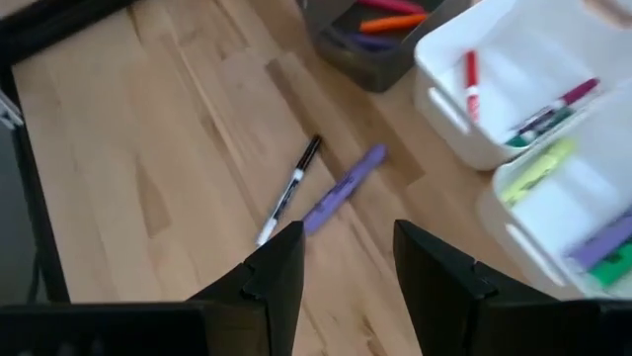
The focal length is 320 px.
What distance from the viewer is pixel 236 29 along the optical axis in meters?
0.44

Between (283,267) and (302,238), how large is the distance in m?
0.02

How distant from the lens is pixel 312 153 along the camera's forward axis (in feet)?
1.18

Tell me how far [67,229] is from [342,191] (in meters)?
0.33

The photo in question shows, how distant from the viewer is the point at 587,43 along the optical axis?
0.34 m

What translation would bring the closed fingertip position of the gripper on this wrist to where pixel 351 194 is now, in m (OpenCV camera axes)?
(0.021, -0.002, 0.237)

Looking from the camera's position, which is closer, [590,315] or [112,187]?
[590,315]

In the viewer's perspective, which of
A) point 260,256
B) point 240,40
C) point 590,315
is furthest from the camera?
point 240,40

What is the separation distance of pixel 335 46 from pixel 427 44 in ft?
0.32

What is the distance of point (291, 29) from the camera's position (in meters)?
0.43

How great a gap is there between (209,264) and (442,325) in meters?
0.31

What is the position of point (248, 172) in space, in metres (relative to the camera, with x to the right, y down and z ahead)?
(-0.085, -0.007, 0.370)

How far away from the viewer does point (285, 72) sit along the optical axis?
407mm

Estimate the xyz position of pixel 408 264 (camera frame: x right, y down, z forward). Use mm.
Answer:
(24, 24, 91)

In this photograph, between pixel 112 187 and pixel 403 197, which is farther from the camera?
pixel 112 187

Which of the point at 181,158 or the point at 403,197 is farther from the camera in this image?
the point at 181,158

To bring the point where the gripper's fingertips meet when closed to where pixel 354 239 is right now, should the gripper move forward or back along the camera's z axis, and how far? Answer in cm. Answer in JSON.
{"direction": "forward", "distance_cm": 22.1}

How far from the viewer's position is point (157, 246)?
355 millimetres

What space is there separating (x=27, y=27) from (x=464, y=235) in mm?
657

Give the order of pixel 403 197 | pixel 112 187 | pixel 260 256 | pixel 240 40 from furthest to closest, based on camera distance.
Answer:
pixel 240 40
pixel 112 187
pixel 403 197
pixel 260 256

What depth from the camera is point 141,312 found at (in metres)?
0.04

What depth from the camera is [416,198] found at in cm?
33.6

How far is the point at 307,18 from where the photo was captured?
0.34 metres

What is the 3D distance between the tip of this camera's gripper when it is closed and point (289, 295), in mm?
36

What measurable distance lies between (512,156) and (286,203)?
22.0 centimetres

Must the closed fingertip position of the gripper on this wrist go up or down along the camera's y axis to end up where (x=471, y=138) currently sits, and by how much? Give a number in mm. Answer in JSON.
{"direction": "up", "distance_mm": 55}

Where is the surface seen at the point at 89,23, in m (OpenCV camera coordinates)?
(-0.347, -0.232, 0.474)
